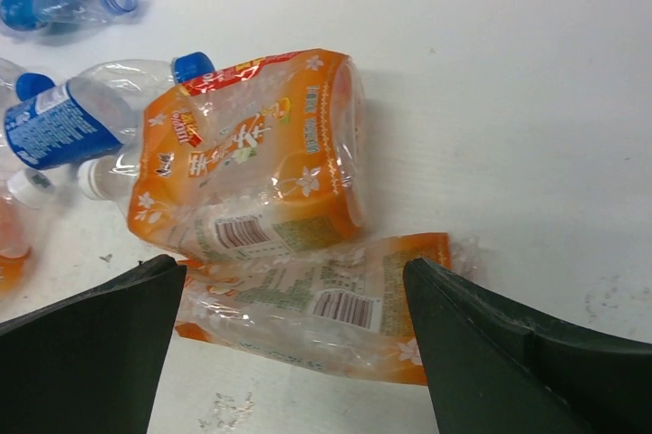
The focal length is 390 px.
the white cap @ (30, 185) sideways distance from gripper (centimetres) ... left 20.3
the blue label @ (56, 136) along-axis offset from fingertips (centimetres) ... 15.2
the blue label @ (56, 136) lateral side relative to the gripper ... left
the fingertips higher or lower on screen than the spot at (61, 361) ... higher
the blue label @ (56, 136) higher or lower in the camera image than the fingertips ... higher
